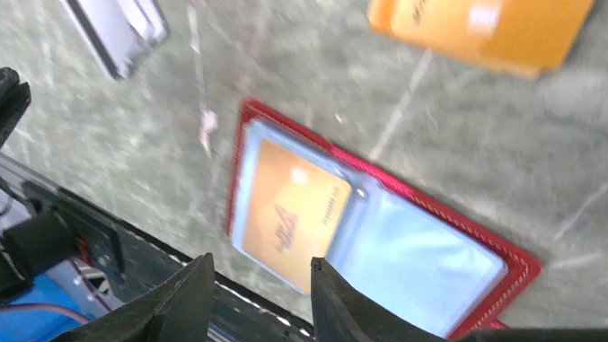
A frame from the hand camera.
> Keeping the gripper still, would the red card holder at pixel x=523, y=265 need to go left to be in line with it? Reply YES or NO.
YES
> Which way, left or right, should the red card holder at pixel x=523, y=265 be dragged across the image to reach the gold card at pixel x=297, y=202?
left
> Hey, in this wrist-cam shot, is the gold card at pixel x=297, y=202 down or up from the red card holder at pixel x=523, y=265?
up
